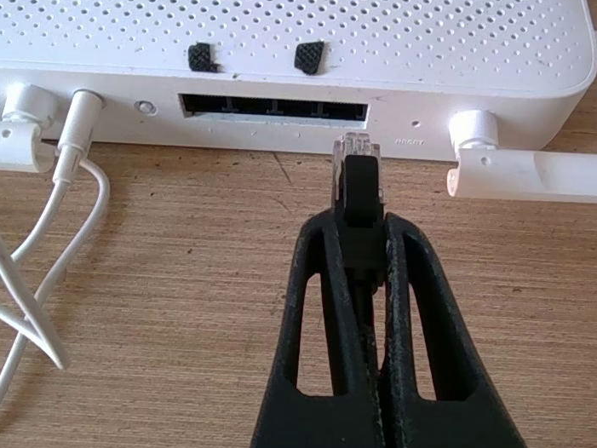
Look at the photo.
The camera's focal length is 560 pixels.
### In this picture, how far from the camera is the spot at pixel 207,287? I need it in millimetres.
159

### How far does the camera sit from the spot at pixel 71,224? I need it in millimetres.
169

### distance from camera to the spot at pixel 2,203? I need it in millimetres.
172

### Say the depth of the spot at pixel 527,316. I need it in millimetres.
157

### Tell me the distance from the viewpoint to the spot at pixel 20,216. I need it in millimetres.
170

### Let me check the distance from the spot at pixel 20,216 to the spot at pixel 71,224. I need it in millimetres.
16

